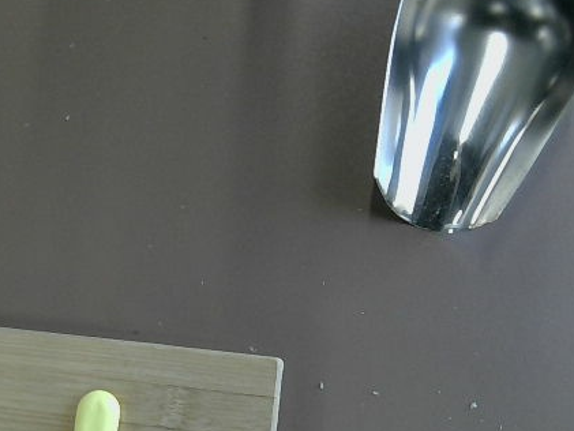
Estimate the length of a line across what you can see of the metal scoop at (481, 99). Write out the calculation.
Physical size ≈ 8.9 cm
Opposite edges: (385, 86), (560, 111)
Apparent size = √((560 - 385)² + (111 - 86)²) = 177 px
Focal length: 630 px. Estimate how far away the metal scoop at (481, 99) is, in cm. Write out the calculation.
Depth = focal length × physical size / apparent size = 630 × 8.9 / 177 = 31.7 cm
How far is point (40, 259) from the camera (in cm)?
35.8
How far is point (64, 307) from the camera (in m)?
0.35
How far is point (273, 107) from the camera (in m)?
0.35
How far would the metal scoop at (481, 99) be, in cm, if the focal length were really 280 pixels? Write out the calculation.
Depth = focal length × physical size / apparent size = 280 × 8.9 / 177 = 14.1 cm
